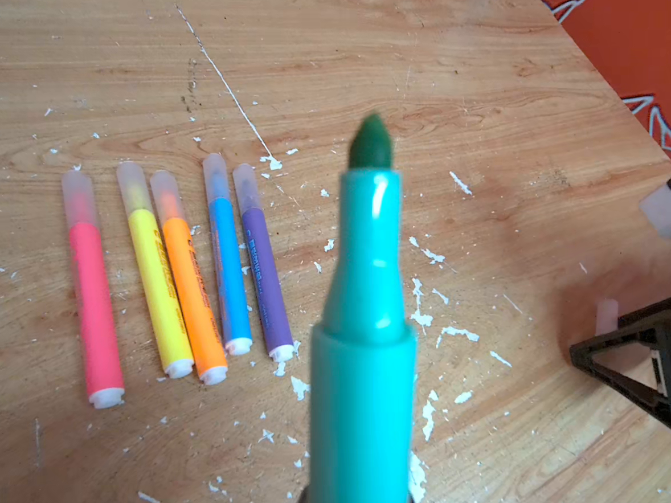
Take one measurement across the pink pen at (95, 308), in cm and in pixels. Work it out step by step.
True size ≈ 13.5 cm
Edges: (79, 172), (107, 406)
Apparent size = sqrt((107 - 79)^2 + (406 - 172)^2) = 236 px
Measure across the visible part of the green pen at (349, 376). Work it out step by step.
True size ≈ 1.3 cm
Edges: (311, 376), (413, 378)
Apparent size = sqrt((413 - 311)^2 + (378 - 376)^2) = 102 px
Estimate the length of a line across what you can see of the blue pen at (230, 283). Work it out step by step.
True size ≈ 13.5 cm
Edges: (215, 153), (239, 355)
Apparent size = sqrt((239 - 215)^2 + (355 - 153)^2) = 203 px
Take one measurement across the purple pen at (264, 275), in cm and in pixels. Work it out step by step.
True size ≈ 13.4 cm
Edges: (240, 165), (283, 361)
Apparent size = sqrt((283 - 240)^2 + (361 - 165)^2) = 201 px
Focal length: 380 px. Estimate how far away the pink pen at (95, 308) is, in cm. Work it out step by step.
Distance = focal length * true size / apparent size = 380 * 13.5 / 236 = 21.7 cm
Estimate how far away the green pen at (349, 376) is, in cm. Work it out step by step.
Distance = focal length * true size / apparent size = 380 * 1.3 / 102 = 4.8 cm
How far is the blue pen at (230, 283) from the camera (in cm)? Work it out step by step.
Distance = focal length * true size / apparent size = 380 * 13.5 / 203 = 25.3 cm
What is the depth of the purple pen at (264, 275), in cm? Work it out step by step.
Distance = focal length * true size / apparent size = 380 * 13.4 / 201 = 25.3 cm
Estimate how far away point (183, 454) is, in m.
0.200
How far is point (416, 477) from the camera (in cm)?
23.2
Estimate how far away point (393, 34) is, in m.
0.430
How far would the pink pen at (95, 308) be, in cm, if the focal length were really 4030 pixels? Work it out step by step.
Distance = focal length * true size / apparent size = 4030 * 13.5 / 236 = 230.5 cm
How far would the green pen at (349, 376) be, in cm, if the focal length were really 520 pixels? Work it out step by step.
Distance = focal length * true size / apparent size = 520 * 1.3 / 102 = 6.6 cm
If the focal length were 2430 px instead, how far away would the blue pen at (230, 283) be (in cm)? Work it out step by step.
Distance = focal length * true size / apparent size = 2430 * 13.5 / 203 = 161.6 cm
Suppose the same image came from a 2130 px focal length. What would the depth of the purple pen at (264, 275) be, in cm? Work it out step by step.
Distance = focal length * true size / apparent size = 2130 * 13.4 / 201 = 142.0 cm
